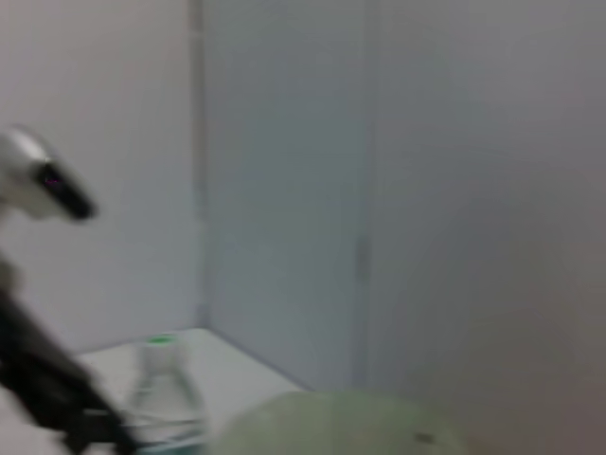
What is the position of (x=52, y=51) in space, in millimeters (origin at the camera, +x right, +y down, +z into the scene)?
(-339, -235, 765)

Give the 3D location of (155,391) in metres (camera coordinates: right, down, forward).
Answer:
(-0.107, 0.113, 0.402)

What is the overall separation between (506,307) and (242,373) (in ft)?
1.341

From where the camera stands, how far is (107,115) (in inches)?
32.04

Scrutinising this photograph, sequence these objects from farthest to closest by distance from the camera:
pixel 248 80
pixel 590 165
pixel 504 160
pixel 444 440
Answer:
1. pixel 248 80
2. pixel 444 440
3. pixel 504 160
4. pixel 590 165

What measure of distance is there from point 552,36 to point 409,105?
143 millimetres

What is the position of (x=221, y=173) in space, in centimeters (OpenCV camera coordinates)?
(-13.0, -8.1, 84.2)

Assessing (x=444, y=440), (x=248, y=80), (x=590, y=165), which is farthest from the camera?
(x=248, y=80)

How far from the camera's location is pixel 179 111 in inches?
34.22

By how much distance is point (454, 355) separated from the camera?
51.1cm

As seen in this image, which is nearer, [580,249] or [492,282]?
[580,249]

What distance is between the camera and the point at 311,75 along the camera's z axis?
63.9 centimetres

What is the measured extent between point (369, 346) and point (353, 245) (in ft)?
0.354

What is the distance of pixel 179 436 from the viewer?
405 mm

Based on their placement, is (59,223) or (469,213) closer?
(469,213)

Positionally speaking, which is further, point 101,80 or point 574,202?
point 101,80

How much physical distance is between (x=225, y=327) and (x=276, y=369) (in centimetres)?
14.5

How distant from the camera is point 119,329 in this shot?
87.2 centimetres

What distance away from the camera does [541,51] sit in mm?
416

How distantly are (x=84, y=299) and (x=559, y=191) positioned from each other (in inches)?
26.38

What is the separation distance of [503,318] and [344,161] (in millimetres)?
236

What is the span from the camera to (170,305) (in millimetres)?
910

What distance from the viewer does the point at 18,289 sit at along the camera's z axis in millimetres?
786
